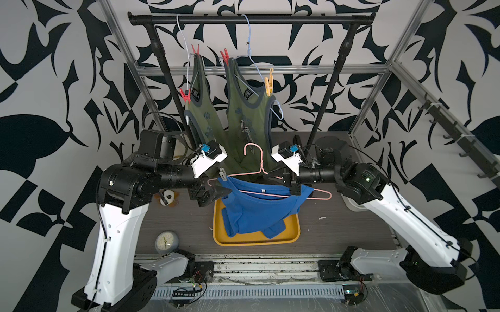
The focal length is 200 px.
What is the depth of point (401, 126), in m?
0.880
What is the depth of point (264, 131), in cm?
71.6
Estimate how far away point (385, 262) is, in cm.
53.2
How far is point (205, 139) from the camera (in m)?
0.688
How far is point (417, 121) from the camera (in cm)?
80.2
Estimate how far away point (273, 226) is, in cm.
85.7
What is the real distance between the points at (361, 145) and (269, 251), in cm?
84.9
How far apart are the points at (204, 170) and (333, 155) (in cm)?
29.6
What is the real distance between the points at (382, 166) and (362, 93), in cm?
39.8
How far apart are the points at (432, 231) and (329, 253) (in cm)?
47.9
